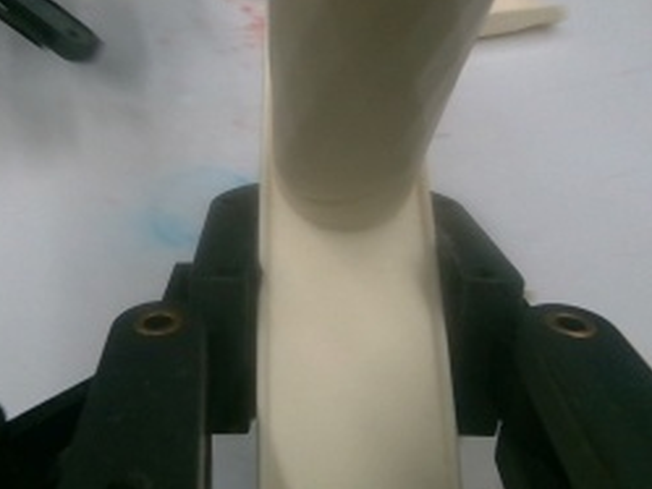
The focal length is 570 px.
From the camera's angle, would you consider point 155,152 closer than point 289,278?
No

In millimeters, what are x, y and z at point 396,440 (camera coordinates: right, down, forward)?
(9, 25, 76)

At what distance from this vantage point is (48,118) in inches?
10.17

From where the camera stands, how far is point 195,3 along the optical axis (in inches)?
12.47

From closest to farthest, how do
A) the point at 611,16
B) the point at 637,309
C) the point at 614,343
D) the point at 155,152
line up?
1. the point at 614,343
2. the point at 637,309
3. the point at 155,152
4. the point at 611,16

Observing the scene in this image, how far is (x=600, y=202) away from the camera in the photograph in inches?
10.17

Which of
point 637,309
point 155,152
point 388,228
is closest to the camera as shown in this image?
point 388,228

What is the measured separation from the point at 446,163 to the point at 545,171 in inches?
1.79

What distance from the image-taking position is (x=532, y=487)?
0.234ft

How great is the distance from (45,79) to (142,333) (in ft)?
0.829

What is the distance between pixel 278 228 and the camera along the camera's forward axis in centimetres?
9.3

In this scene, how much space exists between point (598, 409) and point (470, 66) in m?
0.272

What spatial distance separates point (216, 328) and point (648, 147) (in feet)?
0.881

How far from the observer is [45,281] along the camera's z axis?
0.212m

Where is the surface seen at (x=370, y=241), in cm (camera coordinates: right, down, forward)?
(0.7, -0.1, 9.2)

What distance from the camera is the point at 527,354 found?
71 millimetres

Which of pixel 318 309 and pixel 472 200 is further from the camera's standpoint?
pixel 472 200

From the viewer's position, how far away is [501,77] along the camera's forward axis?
30.1 centimetres

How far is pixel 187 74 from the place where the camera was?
11.14 inches

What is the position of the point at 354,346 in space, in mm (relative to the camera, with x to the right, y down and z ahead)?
(4, 14, 82)

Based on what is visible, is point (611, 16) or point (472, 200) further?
point (611, 16)

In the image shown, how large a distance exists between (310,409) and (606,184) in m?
0.232

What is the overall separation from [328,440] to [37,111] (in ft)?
0.814
